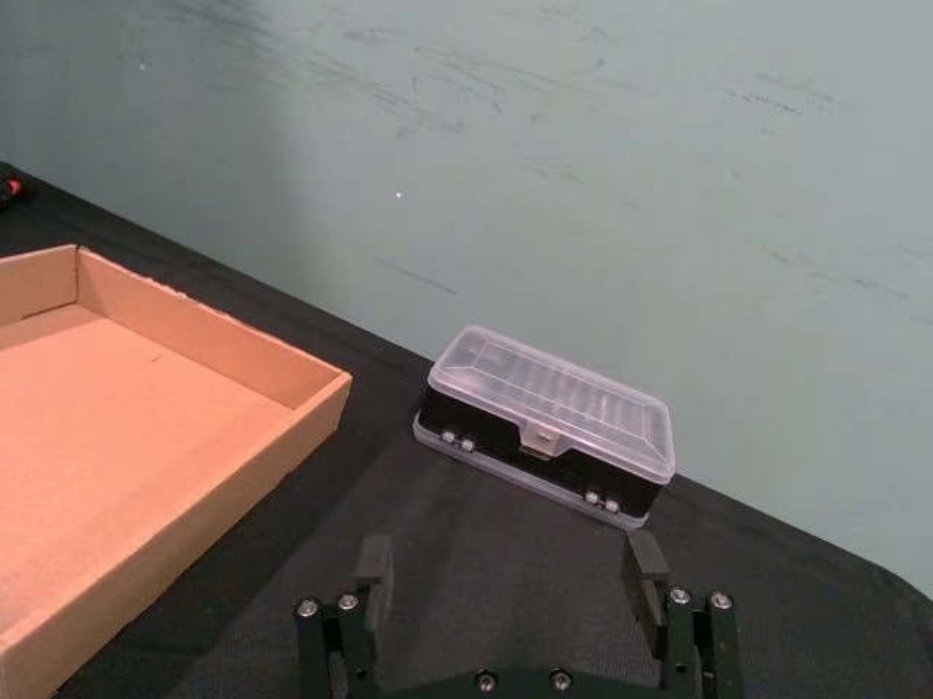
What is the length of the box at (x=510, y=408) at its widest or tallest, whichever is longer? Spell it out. six inches
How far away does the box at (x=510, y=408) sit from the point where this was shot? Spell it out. thirteen inches
